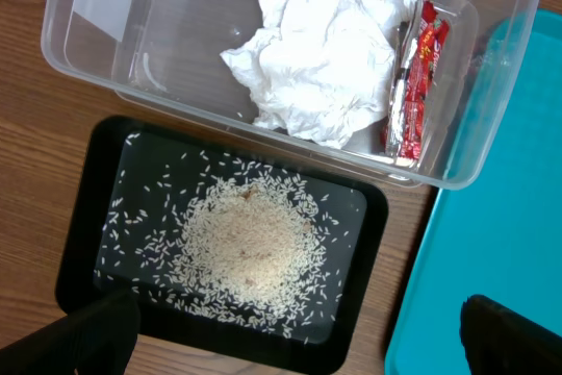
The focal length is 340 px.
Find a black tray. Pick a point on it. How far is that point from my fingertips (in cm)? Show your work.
Where the fingertips would meet: pixel (298, 308), depth ≈ 9.5 cm
Black tray: pixel (147, 155), depth ≈ 32.9 cm
Forward = object depth - fingertip depth = 32.9 - 9.5 = 23.4 cm
Right of the fingertips ≈ -15.0 cm
Down from the fingertips ≈ -6.6 cm
Total distance = √(forward² + right² + down²) = √(23.4² + (-15.0)² + (-6.6)²) = 28.6 cm
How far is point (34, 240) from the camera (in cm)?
33.3
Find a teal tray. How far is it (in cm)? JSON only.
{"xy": [528, 244], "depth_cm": 34.7}
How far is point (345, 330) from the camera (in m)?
0.34
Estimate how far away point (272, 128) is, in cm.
30.0
